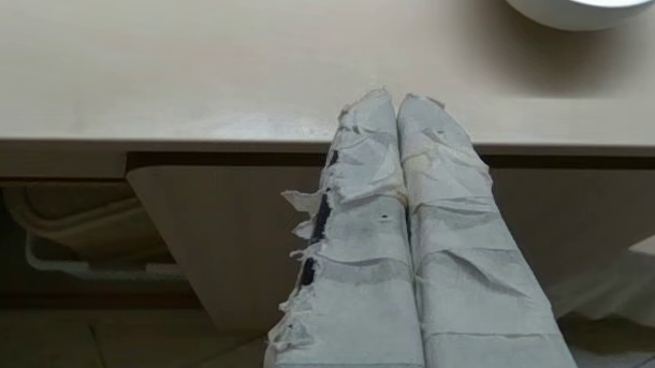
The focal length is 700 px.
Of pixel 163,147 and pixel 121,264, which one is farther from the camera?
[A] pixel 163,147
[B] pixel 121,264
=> [B]
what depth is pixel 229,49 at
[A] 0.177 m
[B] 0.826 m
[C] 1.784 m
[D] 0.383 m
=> [D]
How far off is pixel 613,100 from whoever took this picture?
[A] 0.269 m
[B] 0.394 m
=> [B]
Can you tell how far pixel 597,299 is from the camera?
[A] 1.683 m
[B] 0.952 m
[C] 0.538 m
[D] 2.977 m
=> [B]
